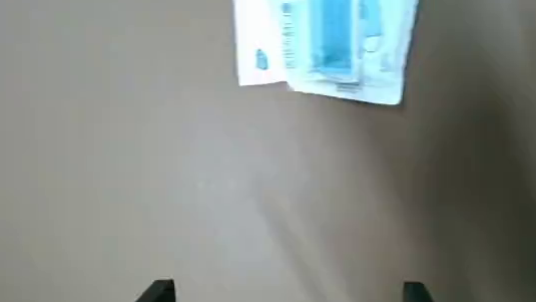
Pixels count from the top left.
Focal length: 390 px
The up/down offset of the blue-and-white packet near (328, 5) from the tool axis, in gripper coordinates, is 19.3 centimetres up.
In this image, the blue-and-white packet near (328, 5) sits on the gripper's right.
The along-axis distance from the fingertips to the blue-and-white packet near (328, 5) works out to 32.7 centimetres.
